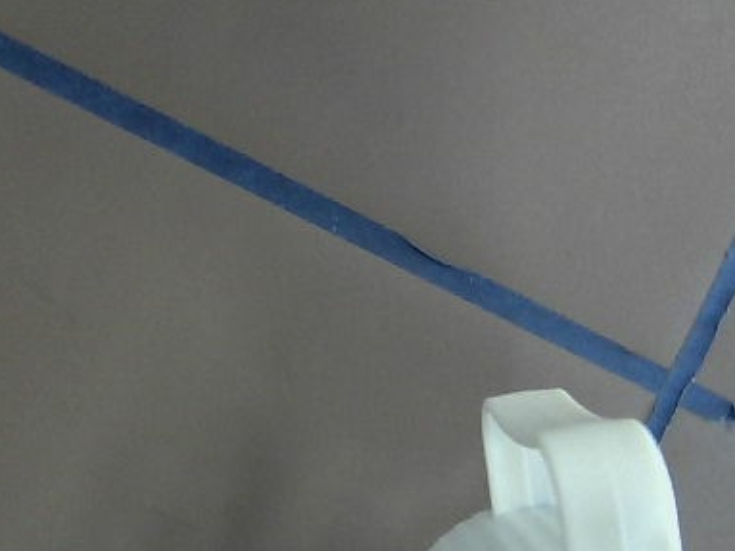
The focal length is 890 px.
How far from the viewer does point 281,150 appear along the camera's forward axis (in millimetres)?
296

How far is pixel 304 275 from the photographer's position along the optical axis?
0.298 meters

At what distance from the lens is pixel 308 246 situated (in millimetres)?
298

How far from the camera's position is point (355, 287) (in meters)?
0.301

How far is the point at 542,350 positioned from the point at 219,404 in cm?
11.2

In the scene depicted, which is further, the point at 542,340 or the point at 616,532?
the point at 542,340

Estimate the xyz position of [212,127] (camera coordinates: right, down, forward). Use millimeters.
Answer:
(-50, -48, 293)

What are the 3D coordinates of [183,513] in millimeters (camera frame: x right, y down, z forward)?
(-62, 80, 296)

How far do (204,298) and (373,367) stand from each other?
6.1cm

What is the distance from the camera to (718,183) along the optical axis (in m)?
0.316

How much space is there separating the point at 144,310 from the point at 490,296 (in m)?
0.116

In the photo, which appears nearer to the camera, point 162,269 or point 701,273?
point 162,269

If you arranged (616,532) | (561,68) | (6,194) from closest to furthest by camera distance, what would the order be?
(616,532)
(6,194)
(561,68)

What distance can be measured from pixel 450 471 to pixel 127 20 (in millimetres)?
183

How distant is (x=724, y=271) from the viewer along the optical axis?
12.49 inches

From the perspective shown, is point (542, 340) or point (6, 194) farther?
point (542, 340)

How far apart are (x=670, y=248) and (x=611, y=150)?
0.040 metres

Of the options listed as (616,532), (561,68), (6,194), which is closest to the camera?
(616,532)

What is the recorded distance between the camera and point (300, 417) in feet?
0.984

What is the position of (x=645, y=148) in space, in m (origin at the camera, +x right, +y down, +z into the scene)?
(0.095, -0.043, 0.312)

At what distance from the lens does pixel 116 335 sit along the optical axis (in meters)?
0.291

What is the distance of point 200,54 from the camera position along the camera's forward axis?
0.957ft

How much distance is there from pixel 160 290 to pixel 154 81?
0.067 meters
